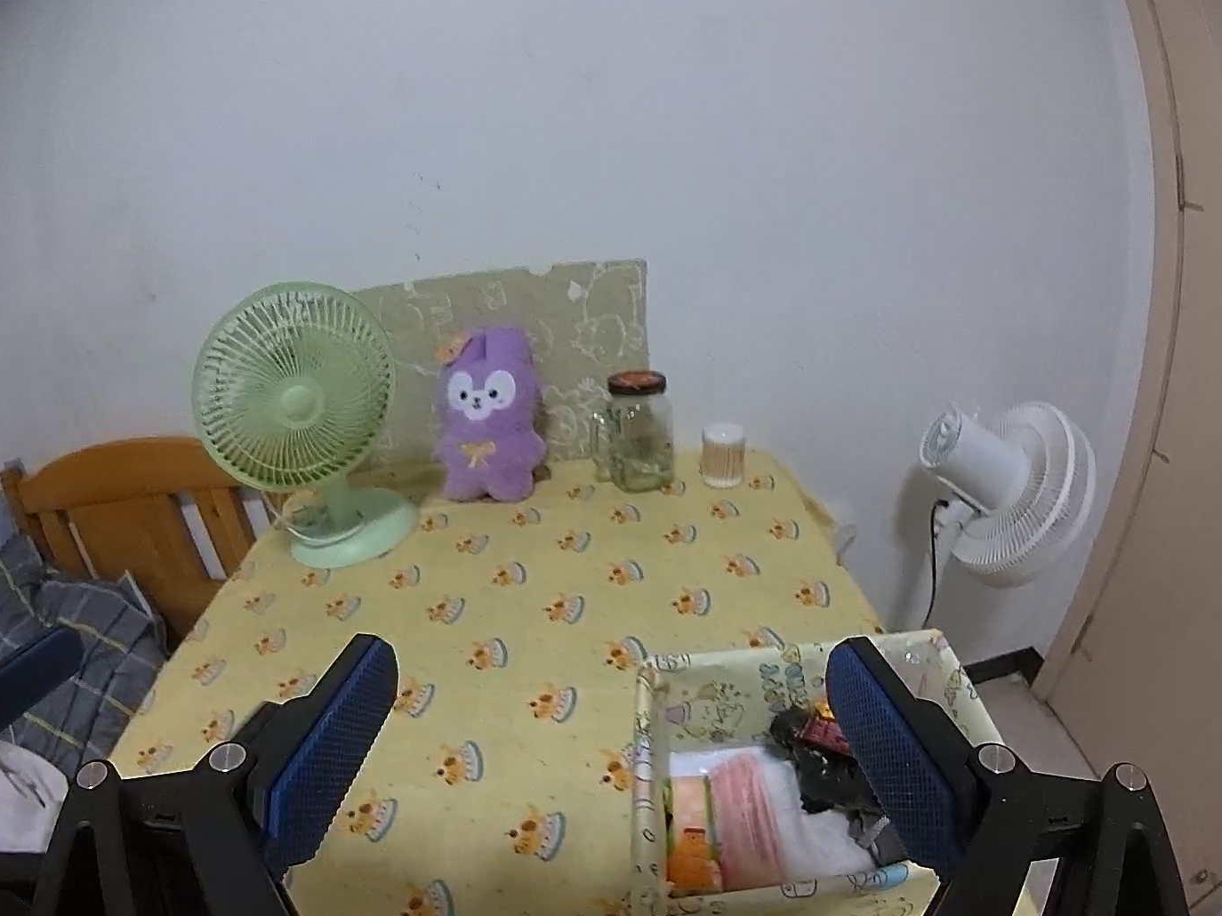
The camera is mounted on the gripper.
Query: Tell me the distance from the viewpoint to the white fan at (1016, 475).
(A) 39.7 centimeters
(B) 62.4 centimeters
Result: B
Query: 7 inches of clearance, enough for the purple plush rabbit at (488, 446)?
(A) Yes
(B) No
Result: A
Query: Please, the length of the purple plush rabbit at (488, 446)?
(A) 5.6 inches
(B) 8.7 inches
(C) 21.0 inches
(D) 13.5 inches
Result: B
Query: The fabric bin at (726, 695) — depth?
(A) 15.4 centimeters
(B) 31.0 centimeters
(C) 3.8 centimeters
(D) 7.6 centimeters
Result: B
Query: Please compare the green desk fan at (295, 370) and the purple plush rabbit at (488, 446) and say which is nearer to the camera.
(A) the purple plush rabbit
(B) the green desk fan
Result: B
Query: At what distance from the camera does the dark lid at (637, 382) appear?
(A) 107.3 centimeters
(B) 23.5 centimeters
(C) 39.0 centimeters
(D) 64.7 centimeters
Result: D
